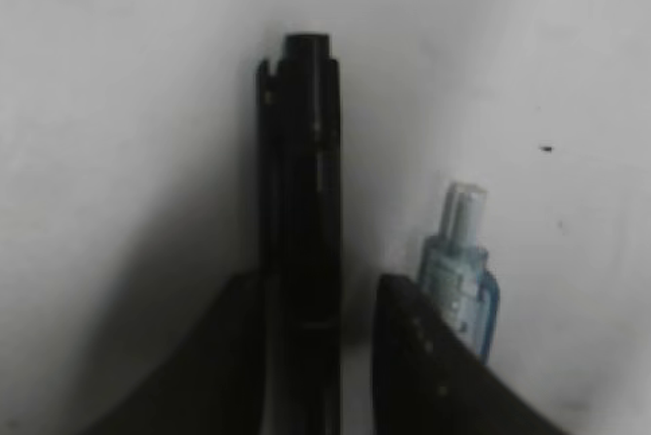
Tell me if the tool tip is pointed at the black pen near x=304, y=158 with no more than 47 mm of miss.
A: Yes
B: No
A
